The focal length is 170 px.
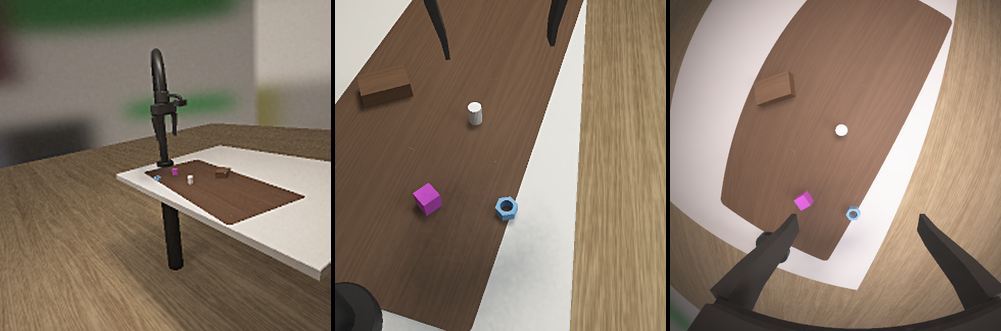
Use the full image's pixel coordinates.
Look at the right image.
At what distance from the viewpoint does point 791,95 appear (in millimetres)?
293

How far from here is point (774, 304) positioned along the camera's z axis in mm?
1374

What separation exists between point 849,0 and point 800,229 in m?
0.524

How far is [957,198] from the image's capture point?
914 millimetres

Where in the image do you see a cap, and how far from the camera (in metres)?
[842,130], 0.283 metres

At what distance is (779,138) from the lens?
0.330 meters

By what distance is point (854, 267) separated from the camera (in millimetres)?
377

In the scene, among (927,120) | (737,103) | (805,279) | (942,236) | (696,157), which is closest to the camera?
(942,236)

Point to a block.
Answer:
(804,200)

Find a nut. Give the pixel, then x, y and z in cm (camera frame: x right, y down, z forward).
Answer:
(854, 209), at (3.7, 8.7, 32.6)

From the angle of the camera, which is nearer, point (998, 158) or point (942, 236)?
point (942, 236)

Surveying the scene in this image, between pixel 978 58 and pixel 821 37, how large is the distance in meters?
1.169

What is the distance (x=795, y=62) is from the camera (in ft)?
0.968

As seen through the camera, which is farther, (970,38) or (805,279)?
(805,279)

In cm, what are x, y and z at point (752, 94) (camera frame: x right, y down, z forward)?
(-18.3, -14.9, 31.9)

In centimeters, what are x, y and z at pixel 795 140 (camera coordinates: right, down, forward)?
(-7.7, -4.7, 32.7)

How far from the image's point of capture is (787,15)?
0.902ft

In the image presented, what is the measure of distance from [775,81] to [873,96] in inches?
7.32

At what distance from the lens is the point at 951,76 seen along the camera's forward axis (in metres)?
0.769

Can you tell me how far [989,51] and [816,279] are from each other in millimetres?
1637
